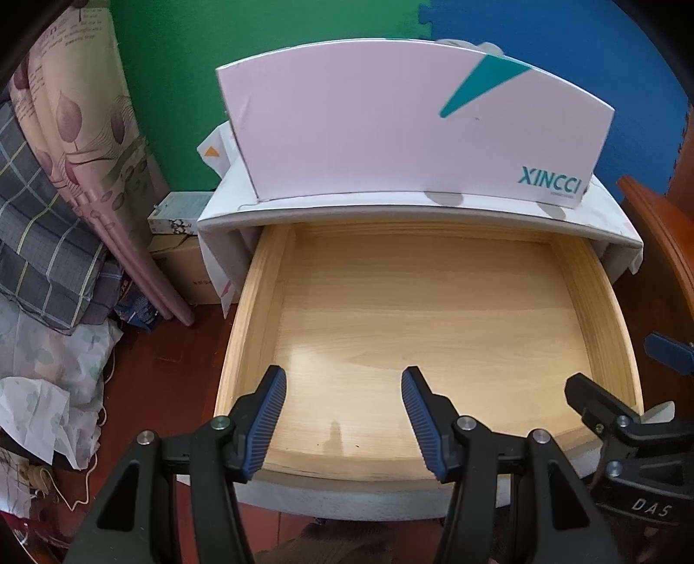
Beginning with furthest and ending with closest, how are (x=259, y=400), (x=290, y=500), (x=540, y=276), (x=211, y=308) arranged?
(x=211, y=308) > (x=540, y=276) > (x=290, y=500) > (x=259, y=400)

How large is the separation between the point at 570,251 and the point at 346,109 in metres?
0.368

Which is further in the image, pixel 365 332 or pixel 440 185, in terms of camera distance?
pixel 365 332

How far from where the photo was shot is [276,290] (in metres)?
0.304

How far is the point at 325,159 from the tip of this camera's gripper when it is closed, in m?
0.144

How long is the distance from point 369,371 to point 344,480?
0.134m

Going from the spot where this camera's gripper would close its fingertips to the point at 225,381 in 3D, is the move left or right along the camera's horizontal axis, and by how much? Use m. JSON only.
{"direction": "left", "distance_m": 0.098}

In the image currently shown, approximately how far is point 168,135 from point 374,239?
579 mm

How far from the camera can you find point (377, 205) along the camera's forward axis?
0.192 meters

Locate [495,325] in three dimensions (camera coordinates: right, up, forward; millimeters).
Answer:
(185, -34, 284)

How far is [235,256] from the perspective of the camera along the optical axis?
0.863 ft

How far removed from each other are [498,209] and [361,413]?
0.228m

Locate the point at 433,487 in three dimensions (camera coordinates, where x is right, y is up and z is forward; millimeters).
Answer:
(49, -104, 112)

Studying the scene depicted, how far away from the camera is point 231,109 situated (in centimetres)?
13.7

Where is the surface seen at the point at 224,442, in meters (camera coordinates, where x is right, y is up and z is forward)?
(-0.037, -0.046, 0.069)

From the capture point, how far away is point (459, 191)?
18.9 centimetres

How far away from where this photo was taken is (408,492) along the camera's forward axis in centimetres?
11.2

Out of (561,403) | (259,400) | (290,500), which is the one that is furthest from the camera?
(561,403)

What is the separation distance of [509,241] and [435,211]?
248 millimetres

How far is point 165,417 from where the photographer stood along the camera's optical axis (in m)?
0.557

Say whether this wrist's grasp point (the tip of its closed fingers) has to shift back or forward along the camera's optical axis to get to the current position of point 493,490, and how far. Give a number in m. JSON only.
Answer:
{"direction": "back", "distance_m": 0.084}

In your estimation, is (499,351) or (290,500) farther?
(499,351)

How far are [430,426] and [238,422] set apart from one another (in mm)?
64

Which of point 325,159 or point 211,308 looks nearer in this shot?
point 325,159

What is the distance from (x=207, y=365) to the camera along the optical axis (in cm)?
63.5

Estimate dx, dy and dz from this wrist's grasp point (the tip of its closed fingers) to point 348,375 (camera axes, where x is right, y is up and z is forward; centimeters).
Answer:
(0.6, -4.8, 14.1)

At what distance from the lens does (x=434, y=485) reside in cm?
11.4
